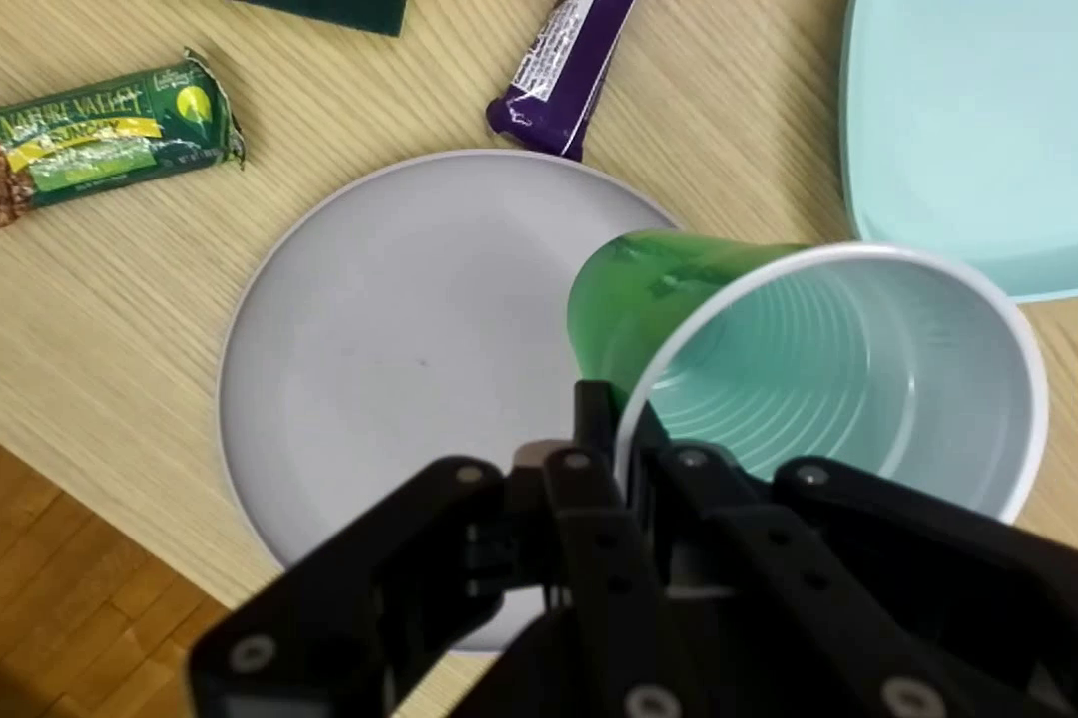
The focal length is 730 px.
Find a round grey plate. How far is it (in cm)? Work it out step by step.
Pixel: (395, 348)
Edge pixels: (218, 421), (666, 213)
Size in the image = sqrt((666 - 218)^2 + (421 - 213)^2) = 494 px
Physical size: about 23.9 cm
Distance = focal length * physical size / size in the image = 730 * 23.9 / 494 = 35.3 cm
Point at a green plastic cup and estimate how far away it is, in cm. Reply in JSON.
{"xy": [803, 359], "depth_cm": 20.5}
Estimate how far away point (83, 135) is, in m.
0.31
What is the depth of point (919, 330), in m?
0.16
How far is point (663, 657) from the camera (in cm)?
7.6
